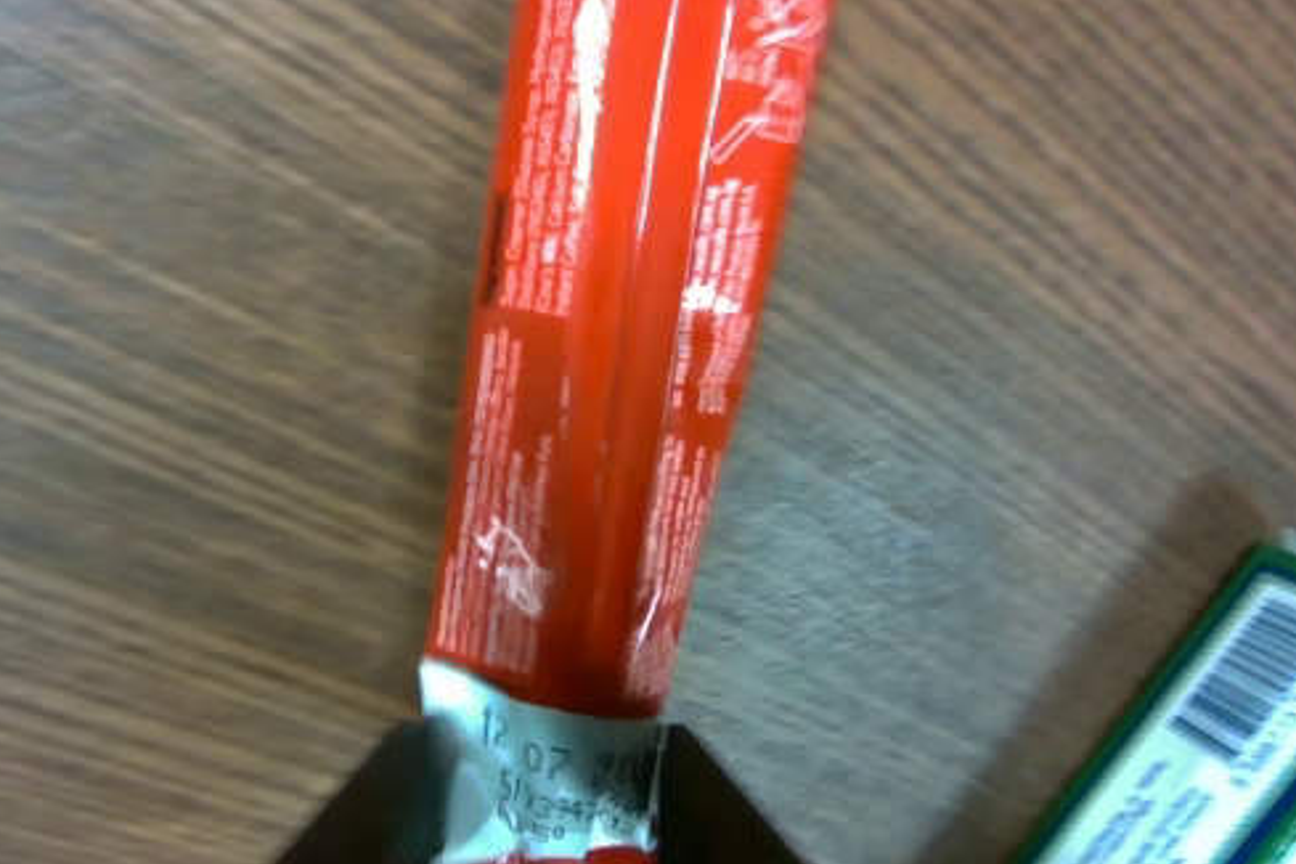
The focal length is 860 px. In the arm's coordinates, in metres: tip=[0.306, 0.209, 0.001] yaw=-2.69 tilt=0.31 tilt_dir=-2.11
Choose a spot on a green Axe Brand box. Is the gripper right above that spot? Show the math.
Green Axe Brand box: pixel (1220, 825)
Going straight down, the gripper lands at: (541, 763)
Offset right in the picture ≈ 0.091 m
Offset up in the picture ≈ -0.020 m
Picture right, in the arm's axes = (cos(yaw), sin(yaw)) = (cos(-2.69), sin(-2.69)) = (-0.900, -0.436)
Picture up, in the arm's axes = (-sin(yaw), cos(yaw)) = (0.436, -0.900)
Move = offset right * picture right + offset up * picture up = 0.091 * (-0.900, -0.436) + (-0.020) * (0.436, -0.900) = (-0.091, -0.022) m
New position = tip + move = (0.306, 0.209) + (-0.091, -0.022) = (0.215, 0.187) m
Length of the move = sqrt((-0.091)^2 + (-0.022)^2) = 0.094 m
Lined up (within 0.02 m)? 0.094 >= 0.02, so no
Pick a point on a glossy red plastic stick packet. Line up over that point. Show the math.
Glossy red plastic stick packet: pixel (661, 78)
Going straight down, the gripper lands at: (541, 763)
Offset right in the picture ≈ 0.008 m
Offset up in the picture ≈ 0.069 m
Picture right, in the arm's axes = (cos(yaw), sin(yaw)) = (cos(-2.69), sin(-2.69)) = (-0.900, -0.436)
Picture up, in the arm's axes = (-sin(yaw), cos(yaw)) = (0.436, -0.900)
Move = offset right * picture right + offset up * picture up = 0.008 * (-0.900, -0.436) + 0.069 * (0.436, -0.900) = (0.023, -0.066) m
New position = tip + move = (0.306, 0.209) + (0.023, -0.066) = (0.329, 0.143) m
Length of the move = sqrt(0.023^2 + (-0.066)^2) = 0.070 m
Lined up to begin with (within 0.02 m)? 0.070 >= 0.02, so no
